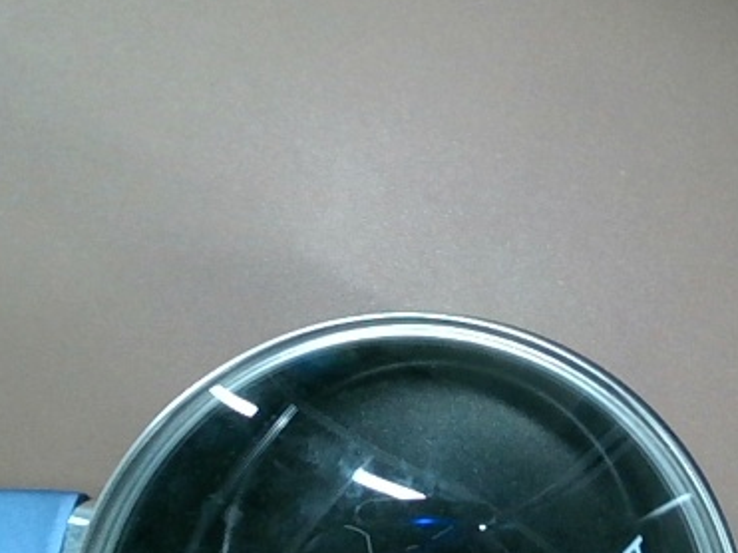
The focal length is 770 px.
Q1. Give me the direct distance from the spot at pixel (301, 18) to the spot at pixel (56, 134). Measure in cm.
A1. 10.0

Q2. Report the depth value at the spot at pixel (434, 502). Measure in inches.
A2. 8.8

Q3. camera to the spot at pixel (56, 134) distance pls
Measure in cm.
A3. 30.9

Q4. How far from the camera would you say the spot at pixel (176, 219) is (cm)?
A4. 29.9

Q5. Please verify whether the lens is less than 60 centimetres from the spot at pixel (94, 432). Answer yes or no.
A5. Yes

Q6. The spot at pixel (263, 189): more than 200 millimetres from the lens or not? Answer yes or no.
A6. Yes

